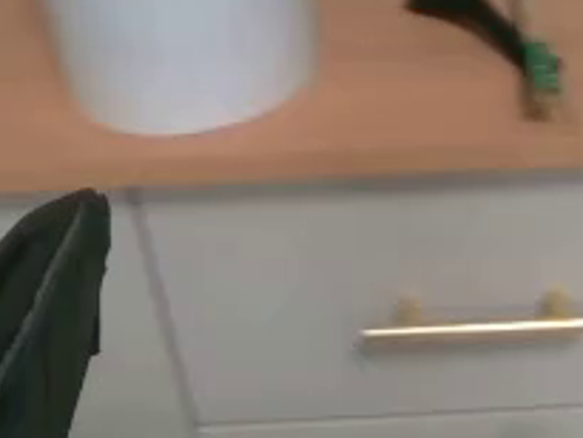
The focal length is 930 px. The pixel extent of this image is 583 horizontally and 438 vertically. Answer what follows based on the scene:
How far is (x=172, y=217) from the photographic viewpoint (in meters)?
0.494

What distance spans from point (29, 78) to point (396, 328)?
248 millimetres

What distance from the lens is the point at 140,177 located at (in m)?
0.461

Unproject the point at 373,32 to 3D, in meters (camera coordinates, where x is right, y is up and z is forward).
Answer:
(0.050, 0.108, 0.542)

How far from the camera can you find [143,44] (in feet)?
1.446

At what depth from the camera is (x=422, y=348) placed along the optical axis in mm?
553

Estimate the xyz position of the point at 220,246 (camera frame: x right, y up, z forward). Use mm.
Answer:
(-36, -15, 506)

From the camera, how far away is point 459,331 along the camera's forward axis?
52.3cm

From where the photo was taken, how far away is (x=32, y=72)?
0.537m

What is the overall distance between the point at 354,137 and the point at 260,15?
74 millimetres

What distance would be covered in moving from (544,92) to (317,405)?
0.247 metres

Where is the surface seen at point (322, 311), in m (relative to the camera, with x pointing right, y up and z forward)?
(0.020, -0.054, 0.536)

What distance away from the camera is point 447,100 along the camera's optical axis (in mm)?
479

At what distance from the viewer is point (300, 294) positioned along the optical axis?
526 millimetres

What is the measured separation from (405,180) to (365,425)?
7.74 inches

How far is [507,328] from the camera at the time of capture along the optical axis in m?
0.522

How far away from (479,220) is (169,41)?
18.4 cm

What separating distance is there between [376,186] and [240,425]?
0.209 m
